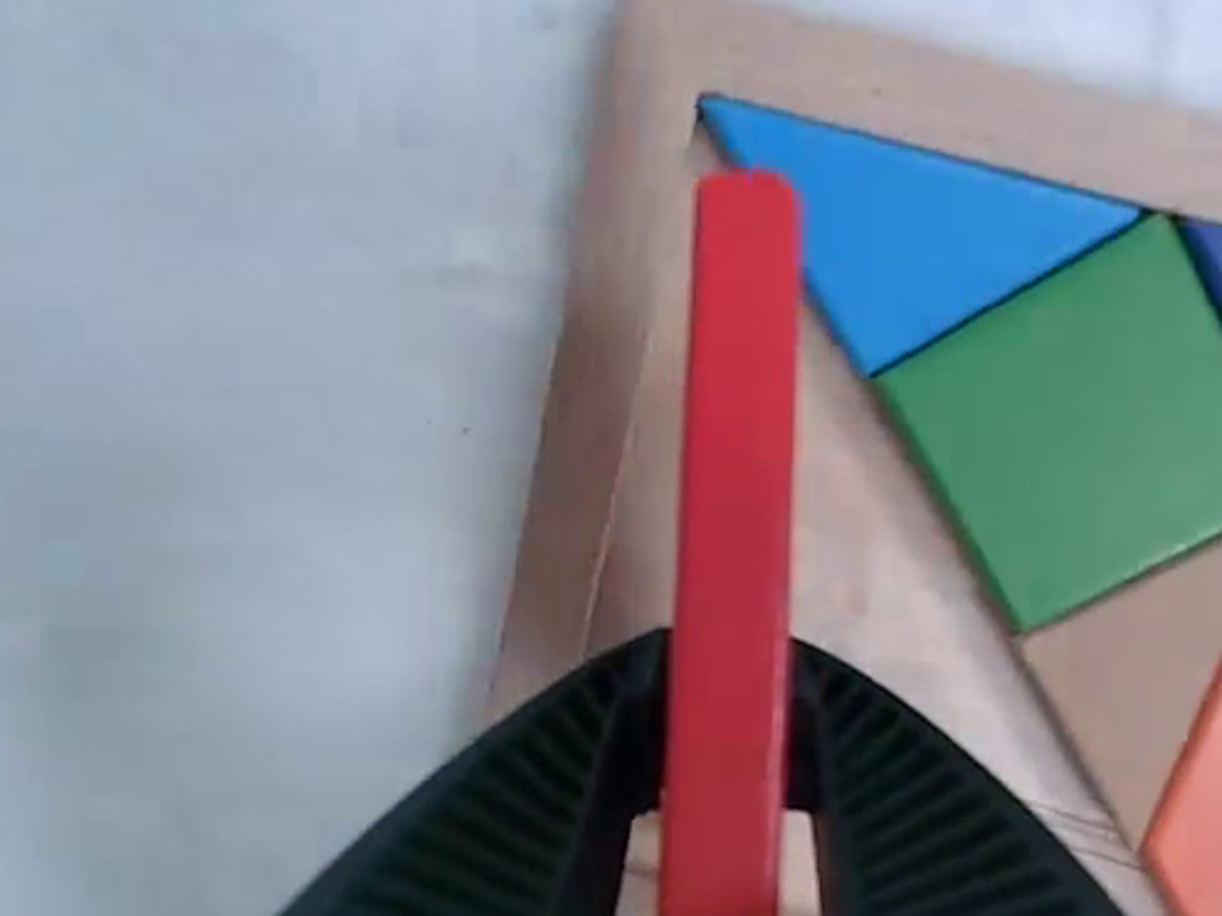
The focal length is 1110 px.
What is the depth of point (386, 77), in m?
0.123
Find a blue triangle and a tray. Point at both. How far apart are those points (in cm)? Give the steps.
Blue triangle: pixel (914, 220), depth ≈ 12.0 cm
Tray: pixel (576, 492), depth ≈ 13.7 cm
Difference in the image plane ≈ 4.9 cm
Depth difference = 13.7 − 12.0 = 1.7 cm
Straight-line distance = √(difference in the image plane² + depth difference²) = √(4.9² + 1.7²) = 5.2 cm
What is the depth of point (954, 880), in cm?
8.9
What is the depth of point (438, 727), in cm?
15.0
